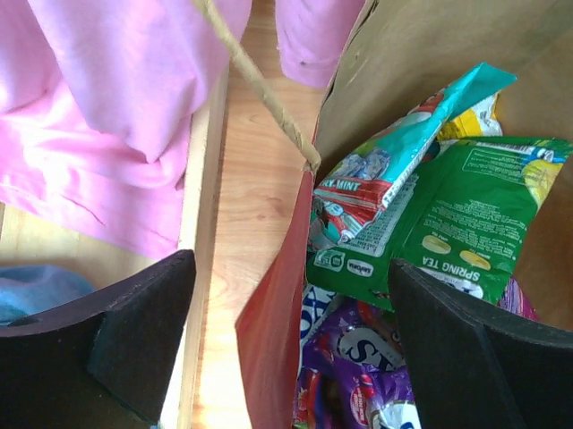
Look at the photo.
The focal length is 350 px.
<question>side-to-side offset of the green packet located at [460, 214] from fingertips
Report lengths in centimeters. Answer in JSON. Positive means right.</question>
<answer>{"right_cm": 11}</answer>
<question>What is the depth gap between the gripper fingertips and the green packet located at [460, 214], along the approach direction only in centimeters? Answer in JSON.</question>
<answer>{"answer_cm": 7}</answer>
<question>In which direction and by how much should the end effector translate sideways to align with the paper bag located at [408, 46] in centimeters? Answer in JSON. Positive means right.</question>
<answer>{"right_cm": 6}</answer>
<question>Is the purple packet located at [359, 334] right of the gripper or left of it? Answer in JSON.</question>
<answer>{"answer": "right"}</answer>
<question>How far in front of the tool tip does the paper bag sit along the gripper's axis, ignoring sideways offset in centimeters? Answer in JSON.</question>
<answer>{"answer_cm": 12}</answer>
